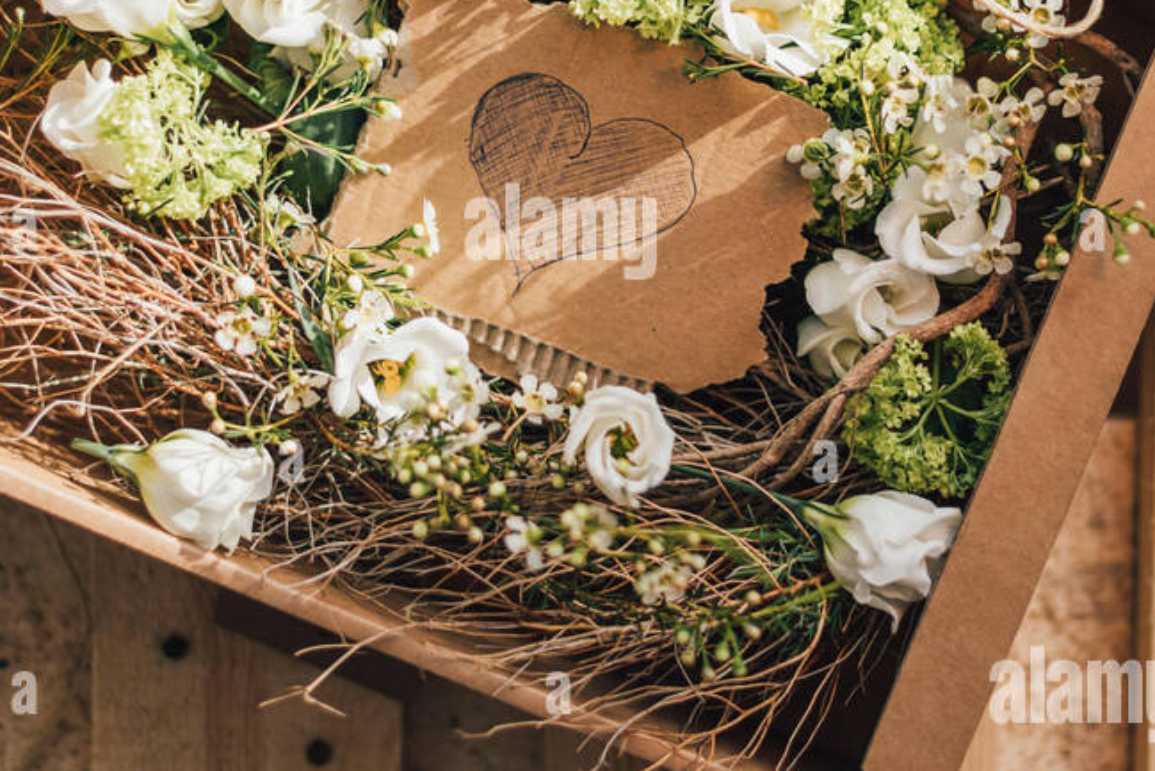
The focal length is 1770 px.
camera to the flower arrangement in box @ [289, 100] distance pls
52.8 centimetres
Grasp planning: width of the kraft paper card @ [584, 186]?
13.1 centimetres
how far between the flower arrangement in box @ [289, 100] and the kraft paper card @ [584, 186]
9.2 centimetres
